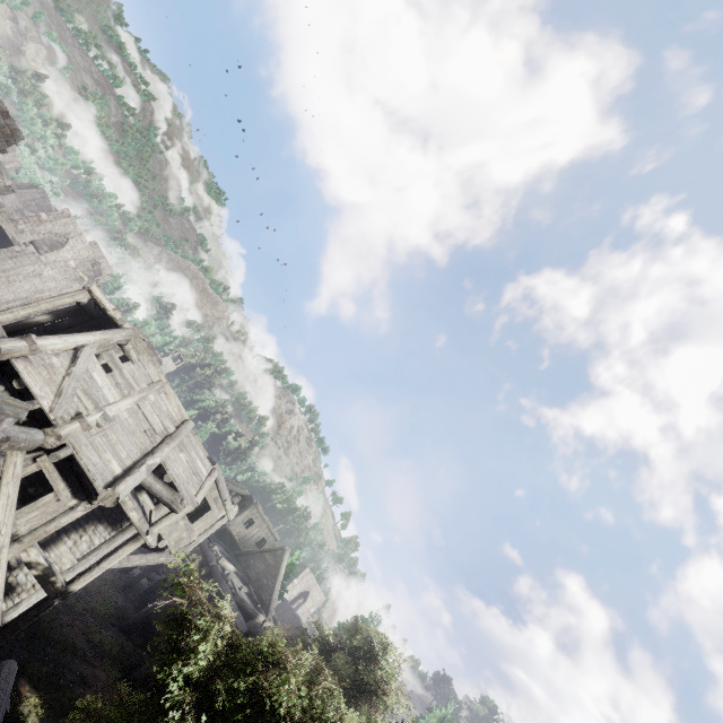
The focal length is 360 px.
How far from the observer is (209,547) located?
24.5 metres

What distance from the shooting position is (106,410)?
37.8 ft

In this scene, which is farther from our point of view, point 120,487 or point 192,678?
point 120,487

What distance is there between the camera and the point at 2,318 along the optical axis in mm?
13242

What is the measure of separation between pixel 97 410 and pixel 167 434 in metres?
3.39

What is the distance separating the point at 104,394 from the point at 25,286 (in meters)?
37.0

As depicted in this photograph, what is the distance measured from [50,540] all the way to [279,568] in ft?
44.0

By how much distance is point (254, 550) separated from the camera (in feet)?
85.7

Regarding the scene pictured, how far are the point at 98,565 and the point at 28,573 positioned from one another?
122 inches

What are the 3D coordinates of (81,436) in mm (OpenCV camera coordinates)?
(-7867, 2114, 10172)

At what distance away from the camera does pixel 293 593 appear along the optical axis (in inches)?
1980

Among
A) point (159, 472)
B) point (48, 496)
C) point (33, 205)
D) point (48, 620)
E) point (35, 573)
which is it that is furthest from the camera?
point (33, 205)

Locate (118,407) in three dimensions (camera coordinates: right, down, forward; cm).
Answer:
(-815, 153, 1210)

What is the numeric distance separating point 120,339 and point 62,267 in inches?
1332

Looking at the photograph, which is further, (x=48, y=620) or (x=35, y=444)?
(x=48, y=620)

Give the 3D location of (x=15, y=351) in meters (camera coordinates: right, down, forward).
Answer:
(-8.95, -0.25, 9.34)

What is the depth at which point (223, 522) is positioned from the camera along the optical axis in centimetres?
1655

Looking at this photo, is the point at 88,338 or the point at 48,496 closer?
the point at 48,496

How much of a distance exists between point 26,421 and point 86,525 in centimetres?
653

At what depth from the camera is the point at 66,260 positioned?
38.5 meters

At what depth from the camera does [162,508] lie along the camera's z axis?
15.2m

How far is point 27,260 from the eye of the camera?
117 ft

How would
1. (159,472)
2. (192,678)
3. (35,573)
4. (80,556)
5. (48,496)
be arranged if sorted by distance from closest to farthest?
(192,678) → (48,496) → (35,573) → (80,556) → (159,472)
